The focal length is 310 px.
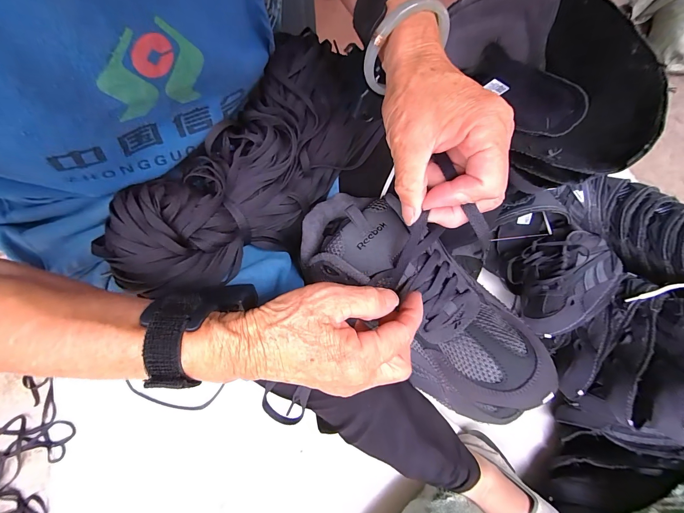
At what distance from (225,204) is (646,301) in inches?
24.22

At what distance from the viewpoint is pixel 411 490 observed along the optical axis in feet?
1.729

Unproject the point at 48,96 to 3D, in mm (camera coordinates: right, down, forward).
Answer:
(-155, -85, 163)

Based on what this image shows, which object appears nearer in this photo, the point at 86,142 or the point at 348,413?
the point at 86,142

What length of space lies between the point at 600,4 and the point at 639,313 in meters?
0.430

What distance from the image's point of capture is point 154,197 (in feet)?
0.791

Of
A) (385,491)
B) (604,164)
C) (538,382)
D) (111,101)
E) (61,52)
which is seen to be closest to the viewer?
(61,52)

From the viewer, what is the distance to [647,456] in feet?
1.581

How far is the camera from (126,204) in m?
0.235

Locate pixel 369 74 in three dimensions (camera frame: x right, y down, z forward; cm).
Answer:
(2.0, -13.4, 22.7)

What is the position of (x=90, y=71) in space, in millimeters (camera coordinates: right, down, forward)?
(-135, -100, 166)

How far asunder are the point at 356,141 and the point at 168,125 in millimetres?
173

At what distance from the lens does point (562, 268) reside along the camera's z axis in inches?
21.42

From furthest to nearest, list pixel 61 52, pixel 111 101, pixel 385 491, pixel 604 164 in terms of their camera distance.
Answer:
pixel 385 491, pixel 604 164, pixel 111 101, pixel 61 52

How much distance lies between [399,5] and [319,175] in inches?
6.25

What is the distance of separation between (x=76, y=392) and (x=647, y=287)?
1013 millimetres

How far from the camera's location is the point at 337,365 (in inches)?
7.05

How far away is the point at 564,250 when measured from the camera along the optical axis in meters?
0.549

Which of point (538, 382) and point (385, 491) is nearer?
point (538, 382)

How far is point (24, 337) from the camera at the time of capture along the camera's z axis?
0.164m

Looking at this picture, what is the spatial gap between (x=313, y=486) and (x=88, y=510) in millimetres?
385

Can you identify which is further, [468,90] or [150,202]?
[150,202]

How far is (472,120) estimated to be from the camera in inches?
6.75
